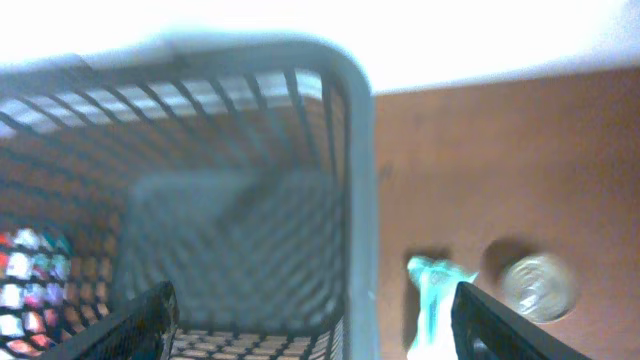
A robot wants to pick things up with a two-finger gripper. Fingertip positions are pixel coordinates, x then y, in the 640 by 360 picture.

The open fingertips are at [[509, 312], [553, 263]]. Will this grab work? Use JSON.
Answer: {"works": true}

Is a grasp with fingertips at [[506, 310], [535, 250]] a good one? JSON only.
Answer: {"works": true}

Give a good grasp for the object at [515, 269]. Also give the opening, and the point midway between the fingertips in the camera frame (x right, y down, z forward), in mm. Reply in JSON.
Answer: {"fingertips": [[525, 252], [538, 326]], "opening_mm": 90, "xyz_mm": [278, 142, 416]}

